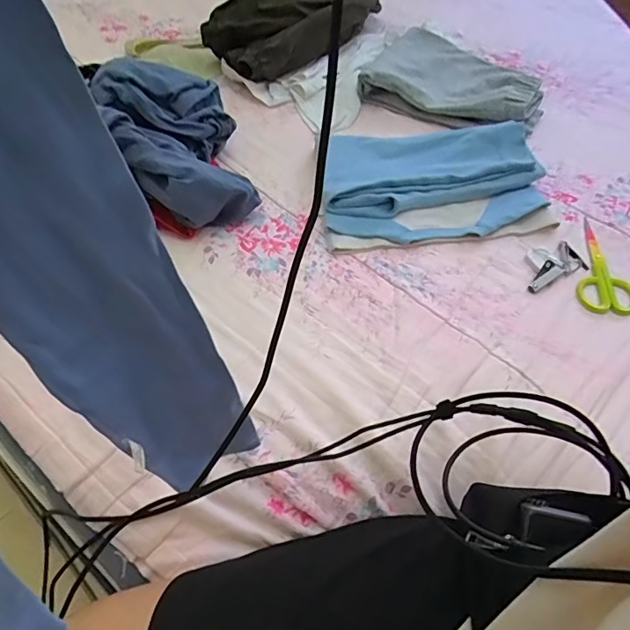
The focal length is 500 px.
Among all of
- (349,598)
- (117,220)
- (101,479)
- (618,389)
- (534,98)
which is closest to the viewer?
(117,220)

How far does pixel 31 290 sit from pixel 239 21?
73.4cm

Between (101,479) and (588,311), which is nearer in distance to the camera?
(101,479)

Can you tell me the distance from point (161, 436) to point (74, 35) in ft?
3.09

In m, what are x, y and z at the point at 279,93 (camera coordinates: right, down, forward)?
(-0.063, -0.389, 0.876)

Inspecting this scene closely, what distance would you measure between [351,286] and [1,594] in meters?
0.48

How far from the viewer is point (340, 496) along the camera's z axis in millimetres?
530

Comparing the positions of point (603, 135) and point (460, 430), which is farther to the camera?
point (603, 135)

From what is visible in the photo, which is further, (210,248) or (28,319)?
(210,248)

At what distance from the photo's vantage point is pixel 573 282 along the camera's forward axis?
0.67 m

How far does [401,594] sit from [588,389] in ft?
1.06

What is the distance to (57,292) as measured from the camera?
0.31 metres

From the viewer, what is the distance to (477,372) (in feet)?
1.94

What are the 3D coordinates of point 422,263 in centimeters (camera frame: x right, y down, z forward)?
(14.7, -7.0, 68.1)

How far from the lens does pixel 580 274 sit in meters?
0.67

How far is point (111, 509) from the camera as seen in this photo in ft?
1.69

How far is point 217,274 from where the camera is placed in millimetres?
663

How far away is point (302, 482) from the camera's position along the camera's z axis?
0.53 m

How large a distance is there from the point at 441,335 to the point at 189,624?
1.324ft

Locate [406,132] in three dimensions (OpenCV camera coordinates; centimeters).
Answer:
(15.9, -31.9, 87.2)

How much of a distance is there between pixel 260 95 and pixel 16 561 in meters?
0.85

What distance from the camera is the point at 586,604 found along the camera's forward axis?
0.815ft

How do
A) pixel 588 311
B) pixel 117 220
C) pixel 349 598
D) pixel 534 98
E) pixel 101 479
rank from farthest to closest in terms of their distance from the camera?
pixel 534 98, pixel 588 311, pixel 101 479, pixel 349 598, pixel 117 220
